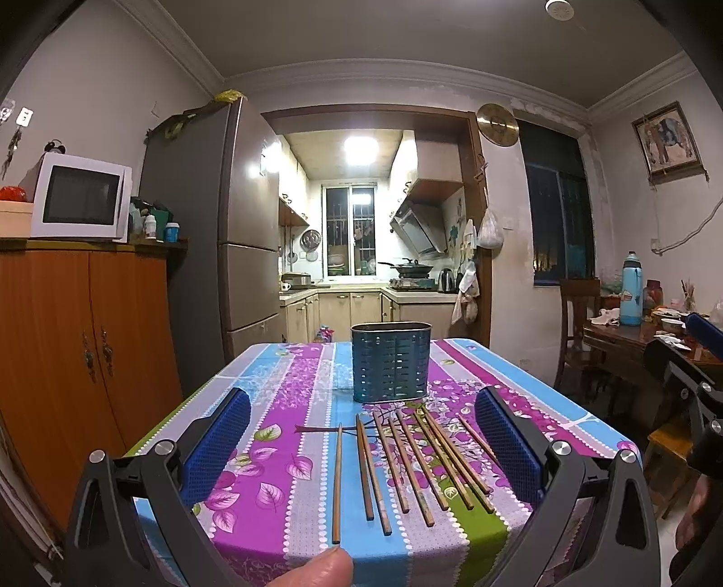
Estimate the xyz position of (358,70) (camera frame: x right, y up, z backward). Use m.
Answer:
(-0.014, 1.643, -1.410)

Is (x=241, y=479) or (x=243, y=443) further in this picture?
(x=243, y=443)

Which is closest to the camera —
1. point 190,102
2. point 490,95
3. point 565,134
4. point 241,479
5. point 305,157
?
point 241,479

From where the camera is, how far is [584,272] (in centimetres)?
175.7

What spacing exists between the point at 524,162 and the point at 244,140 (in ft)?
6.23

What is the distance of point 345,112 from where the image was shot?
4.956 ft

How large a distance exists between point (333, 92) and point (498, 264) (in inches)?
63.37

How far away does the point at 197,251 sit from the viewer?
3.197ft

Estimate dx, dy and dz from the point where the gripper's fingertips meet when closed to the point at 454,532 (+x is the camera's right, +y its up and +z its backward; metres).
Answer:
(0.092, -0.183, -0.062)

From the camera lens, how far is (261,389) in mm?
549

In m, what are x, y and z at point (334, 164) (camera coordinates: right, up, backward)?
(-0.317, 1.751, -3.074)

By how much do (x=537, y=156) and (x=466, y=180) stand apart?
0.71 meters

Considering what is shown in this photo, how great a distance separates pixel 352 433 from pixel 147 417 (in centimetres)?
83.6

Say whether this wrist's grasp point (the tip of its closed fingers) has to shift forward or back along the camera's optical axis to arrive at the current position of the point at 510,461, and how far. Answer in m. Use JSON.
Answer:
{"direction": "back", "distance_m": 0.056}

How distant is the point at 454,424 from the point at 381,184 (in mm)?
3810

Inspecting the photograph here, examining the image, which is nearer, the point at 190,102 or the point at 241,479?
the point at 241,479

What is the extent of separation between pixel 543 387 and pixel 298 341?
1993 millimetres

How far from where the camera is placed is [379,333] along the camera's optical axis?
0.48 metres

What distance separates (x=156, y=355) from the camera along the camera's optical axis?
2.689ft

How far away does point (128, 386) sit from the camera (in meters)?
0.65

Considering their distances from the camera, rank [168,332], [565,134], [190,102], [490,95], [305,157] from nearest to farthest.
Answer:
[168,332]
[190,102]
[490,95]
[565,134]
[305,157]

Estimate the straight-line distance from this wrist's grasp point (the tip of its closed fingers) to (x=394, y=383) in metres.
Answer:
0.38

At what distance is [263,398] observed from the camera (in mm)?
506

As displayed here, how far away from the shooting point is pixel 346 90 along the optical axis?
4.855 ft

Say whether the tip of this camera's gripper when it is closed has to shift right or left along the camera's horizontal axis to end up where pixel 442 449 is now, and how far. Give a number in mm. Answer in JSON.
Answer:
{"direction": "right", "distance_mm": 114}

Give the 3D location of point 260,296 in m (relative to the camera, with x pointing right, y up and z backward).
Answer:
(-0.471, 0.050, -1.261)

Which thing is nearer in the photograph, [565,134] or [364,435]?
[364,435]
